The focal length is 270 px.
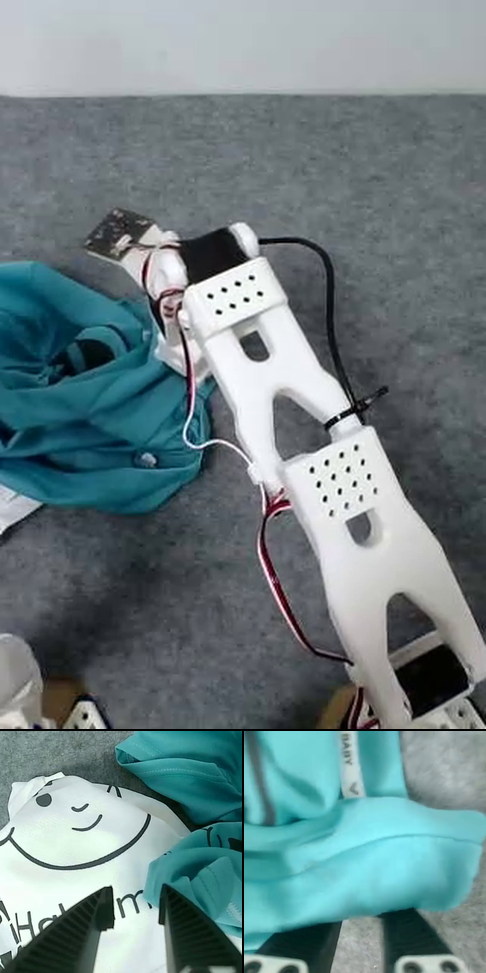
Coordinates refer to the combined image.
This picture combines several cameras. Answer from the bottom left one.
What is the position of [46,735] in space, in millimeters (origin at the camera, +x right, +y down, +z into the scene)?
(-77, -121, 284)

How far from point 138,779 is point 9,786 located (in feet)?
0.47

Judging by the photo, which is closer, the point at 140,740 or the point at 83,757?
the point at 140,740

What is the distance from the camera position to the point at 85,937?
99 mm

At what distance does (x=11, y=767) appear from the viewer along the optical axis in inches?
11.67

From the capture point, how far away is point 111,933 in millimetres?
165

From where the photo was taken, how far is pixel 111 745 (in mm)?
264

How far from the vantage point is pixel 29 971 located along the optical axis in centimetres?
8.3

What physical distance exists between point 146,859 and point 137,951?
0.06 m

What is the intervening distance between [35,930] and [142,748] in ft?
0.57

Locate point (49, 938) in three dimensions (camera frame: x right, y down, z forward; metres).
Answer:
(-0.025, 0.030, 0.096)

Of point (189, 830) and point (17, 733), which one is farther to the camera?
point (17, 733)

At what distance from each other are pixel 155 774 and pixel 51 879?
0.13 meters

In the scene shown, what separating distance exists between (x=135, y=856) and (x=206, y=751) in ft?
0.40

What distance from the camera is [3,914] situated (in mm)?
243

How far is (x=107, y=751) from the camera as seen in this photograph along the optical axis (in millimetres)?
266

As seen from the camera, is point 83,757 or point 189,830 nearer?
point 189,830

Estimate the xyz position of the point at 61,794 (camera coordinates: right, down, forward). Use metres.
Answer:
(-0.038, -0.037, 0.178)

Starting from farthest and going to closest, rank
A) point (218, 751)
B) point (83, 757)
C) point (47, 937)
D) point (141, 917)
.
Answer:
1. point (83, 757)
2. point (218, 751)
3. point (141, 917)
4. point (47, 937)

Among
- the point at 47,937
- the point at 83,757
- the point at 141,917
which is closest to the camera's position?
the point at 47,937

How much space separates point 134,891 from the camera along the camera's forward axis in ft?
0.54

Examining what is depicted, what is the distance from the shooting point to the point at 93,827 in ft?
0.56

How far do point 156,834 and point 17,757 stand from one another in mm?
199
